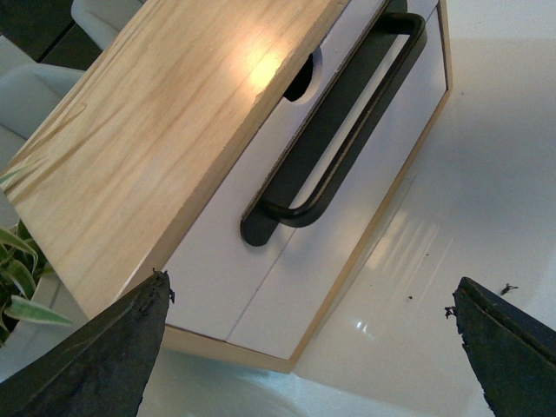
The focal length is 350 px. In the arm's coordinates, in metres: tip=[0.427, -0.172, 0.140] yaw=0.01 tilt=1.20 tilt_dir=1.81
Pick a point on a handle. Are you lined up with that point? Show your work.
Handle: pixel (269, 210)
Where the gripper would land if lowered vertically: (433, 393)
Error right in the image ≈ -0.045 m
Error up in the image ≈ 0.076 m
Image right, in the arm's axes = (cos(yaw), sin(yaw)) = (cos(0.01), sin(0.01)) = (1.000, 0.010)
Image up, in the arm's axes = (-sin(yaw), cos(yaw)) = (-0.010, 1.000)
Move = error right * image right + error up * image up = -0.045 * (1.000, 0.010) + 0.076 * (-0.010, 1.000) = (-0.046, 0.076) m
Target = tip + move = (0.427, -0.172) + (-0.046, 0.076) = (0.381, -0.096) m
Length of the move = sqrt((-0.046)^2 + 0.076^2) = 0.089 m
Lined up (within 0.02 m)? 0.089 >= 0.02, so no
